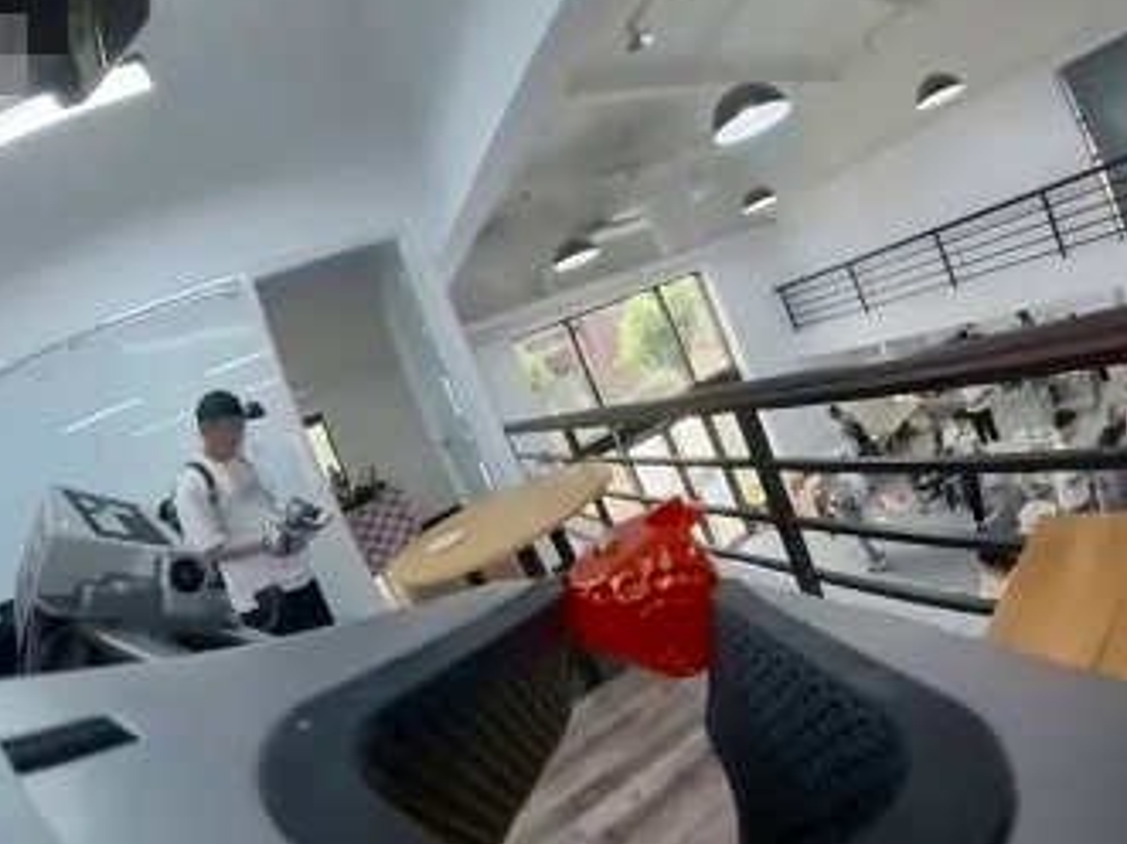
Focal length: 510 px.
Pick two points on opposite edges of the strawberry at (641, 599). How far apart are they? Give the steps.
True size ~ 3.1 cm
Endpoints: (641, 515), (641, 668)
Apparent size = 668 - 515 = 153 px
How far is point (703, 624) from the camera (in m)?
0.091
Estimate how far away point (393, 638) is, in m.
0.059
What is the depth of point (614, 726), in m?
1.158
